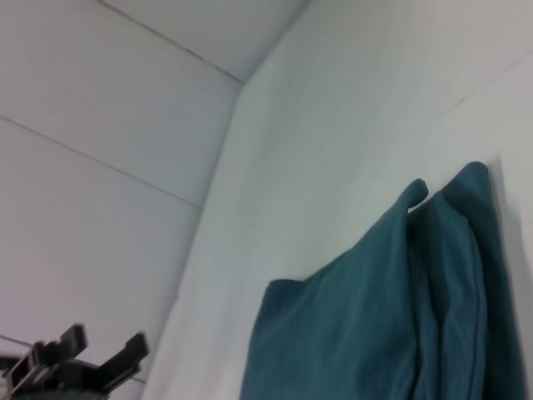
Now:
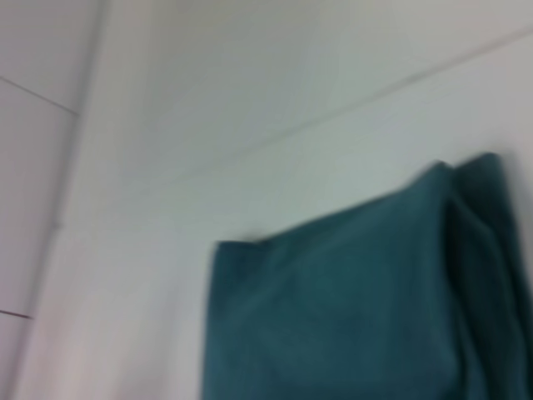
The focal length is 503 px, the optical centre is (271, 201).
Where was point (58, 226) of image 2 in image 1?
[177, 300]
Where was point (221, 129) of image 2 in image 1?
[301, 186]
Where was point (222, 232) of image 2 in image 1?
[300, 269]
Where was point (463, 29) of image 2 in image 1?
[486, 51]
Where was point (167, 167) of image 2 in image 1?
[260, 228]
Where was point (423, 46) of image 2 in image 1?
[456, 74]
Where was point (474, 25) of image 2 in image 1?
[495, 46]
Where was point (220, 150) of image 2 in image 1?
[300, 202]
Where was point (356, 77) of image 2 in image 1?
[405, 113]
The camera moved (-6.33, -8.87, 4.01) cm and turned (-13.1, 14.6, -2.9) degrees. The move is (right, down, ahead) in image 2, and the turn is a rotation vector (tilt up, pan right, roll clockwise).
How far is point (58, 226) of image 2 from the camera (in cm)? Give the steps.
Same point in image 1: (177, 300)
Lens distortion: small
With the camera's turn undone = (177, 300) rotated by (13.1, -14.6, 2.9) degrees = (35, 178)
Disparity in y = 178 − 226 = -48 px
Pixels from centre = 178 − 201 = -23 px
Depth = (focal length × move down − pixels from centre × move ahead) / disparity = (503 × (-8.87) − (-23) × 4.01) / (-48) = (-4461.61 − (-92.23)) / (-48) = -4369.38 / (-48) = 91.0 cm
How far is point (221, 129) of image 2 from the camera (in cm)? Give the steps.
Same point in image 1: (301, 186)
Lens distortion: small
With the camera's turn undone = (301, 186) rotated by (13.1, -14.6, 2.9) degrees = (174, 64)
Disparity in y = 64 − 129 = -65 px
Pixels from centre = 64 − 201 = -137 px
Depth = (focal length × move down − pixels from centre × move ahead) / disparity = (503 × (-8.87) − (-137) × 4.01) / (-65) = (-4461.61 − (-549.37)) / (-65) = -3912.24 / (-65) = 60.2 cm
